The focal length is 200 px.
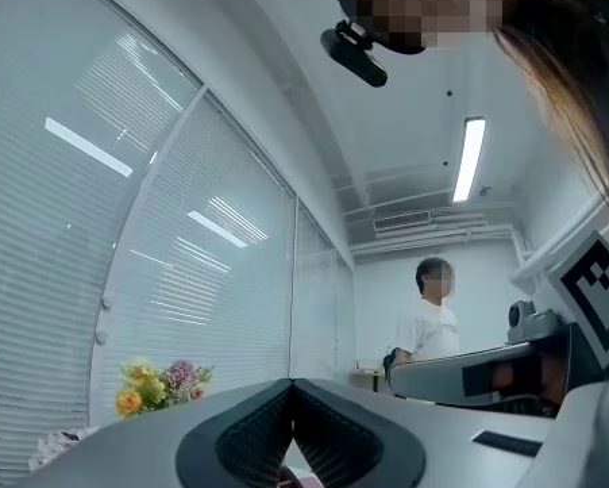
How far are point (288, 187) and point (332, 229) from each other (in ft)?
3.27

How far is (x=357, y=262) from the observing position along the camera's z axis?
331.5 centimetres

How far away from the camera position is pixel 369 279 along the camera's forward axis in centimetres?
312.7

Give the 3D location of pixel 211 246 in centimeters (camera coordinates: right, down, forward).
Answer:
(-39.6, 0.3, 82.2)

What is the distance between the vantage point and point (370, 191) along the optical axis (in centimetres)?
287.7

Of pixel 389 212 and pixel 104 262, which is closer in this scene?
pixel 104 262

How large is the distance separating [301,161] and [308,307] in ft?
4.44

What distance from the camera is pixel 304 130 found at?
87.31 inches

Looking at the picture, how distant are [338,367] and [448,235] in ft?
7.83

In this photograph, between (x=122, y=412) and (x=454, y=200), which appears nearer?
(x=122, y=412)

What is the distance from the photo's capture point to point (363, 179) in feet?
8.87

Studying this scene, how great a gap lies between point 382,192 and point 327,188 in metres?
0.90

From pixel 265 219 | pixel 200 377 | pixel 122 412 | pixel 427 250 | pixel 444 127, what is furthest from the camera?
pixel 427 250

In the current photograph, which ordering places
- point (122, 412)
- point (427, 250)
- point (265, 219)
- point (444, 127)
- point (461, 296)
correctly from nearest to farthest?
point (122, 412)
point (265, 219)
point (444, 127)
point (461, 296)
point (427, 250)

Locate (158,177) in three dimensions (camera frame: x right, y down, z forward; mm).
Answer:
(-523, -262, 645)

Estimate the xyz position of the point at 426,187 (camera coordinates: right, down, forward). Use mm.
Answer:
(1728, -854, 2736)

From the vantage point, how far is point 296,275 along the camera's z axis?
4.807ft

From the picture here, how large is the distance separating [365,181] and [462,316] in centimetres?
230.6

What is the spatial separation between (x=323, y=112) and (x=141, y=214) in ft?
6.63

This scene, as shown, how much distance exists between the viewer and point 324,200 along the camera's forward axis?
2.35 metres

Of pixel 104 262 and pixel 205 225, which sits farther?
pixel 205 225

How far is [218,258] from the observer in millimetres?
842

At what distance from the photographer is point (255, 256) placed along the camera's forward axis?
1.09 meters
